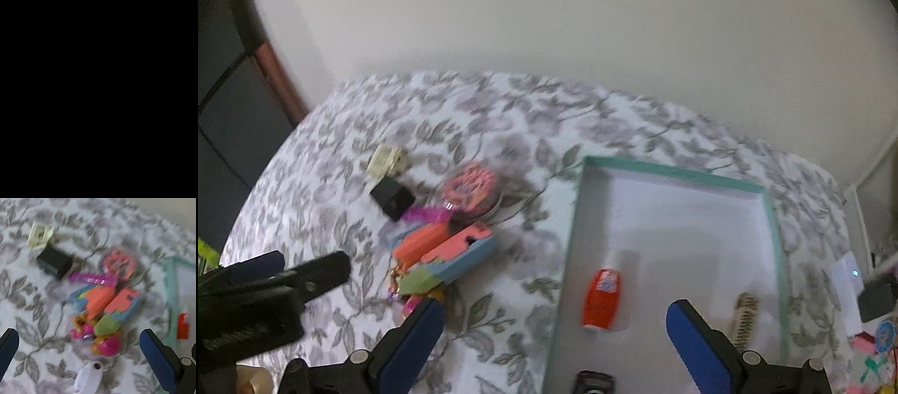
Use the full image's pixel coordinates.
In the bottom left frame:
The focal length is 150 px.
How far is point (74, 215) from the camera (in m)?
0.325
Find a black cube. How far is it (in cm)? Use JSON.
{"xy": [54, 264], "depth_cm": 23.8}
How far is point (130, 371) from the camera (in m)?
0.206
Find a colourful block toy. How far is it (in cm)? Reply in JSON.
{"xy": [122, 302], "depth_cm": 22.4}
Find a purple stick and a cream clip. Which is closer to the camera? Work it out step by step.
Purple stick: pixel (92, 278), depth ≈ 23.9 cm
Cream clip: pixel (39, 234), depth ≈ 26.6 cm
Comparison: 23.9 < 26.6
Closer to the camera: purple stick
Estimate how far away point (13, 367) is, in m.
0.195
